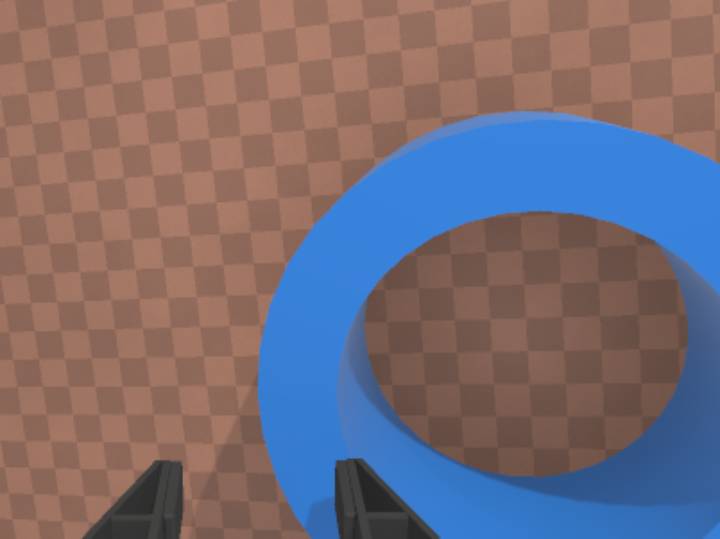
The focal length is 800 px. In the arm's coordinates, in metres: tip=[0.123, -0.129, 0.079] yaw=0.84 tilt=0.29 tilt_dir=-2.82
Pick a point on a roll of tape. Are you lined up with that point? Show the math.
Roll of tape: pixel (719, 412)
Going straight down, the gripper lands at: (272, 454)
Error right in the image ≈ 0.089 m
Error up in the image ≈ 0.010 m
Image right, in the arm's axes = (cos(yaw), sin(yaw)) = (cos(0.84), sin(0.84)) = (0.667, 0.745)
Image up, in the arm's axes = (-sin(yaw), cos(yaw)) = (-0.745, 0.667)
Move = error right × image right + error up × image up = 0.089 × (0.667, 0.745) + 0.010 × (-0.745, 0.667) = (0.052, 0.073) m
New position = tip + move = (0.123, -0.129) + (0.052, 0.073) = (0.175, -0.056) m
Distance to move = √(0.052² + 0.073²) = 0.090 m
Lined up (within 0.02 m)? 0.090 ≥ 0.02, so no
